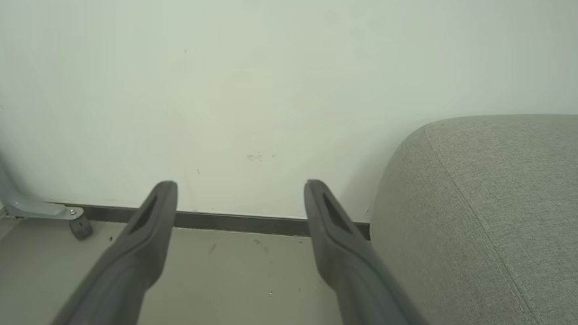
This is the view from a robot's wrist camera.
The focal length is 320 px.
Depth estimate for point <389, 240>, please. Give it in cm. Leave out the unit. 47.9
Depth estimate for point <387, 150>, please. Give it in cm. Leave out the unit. 61.8
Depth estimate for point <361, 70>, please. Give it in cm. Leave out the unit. 54.9
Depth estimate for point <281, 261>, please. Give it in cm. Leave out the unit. 68.2
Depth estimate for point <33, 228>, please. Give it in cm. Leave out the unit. 76.1
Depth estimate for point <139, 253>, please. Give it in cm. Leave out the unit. 8.2
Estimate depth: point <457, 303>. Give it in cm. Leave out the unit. 29.5
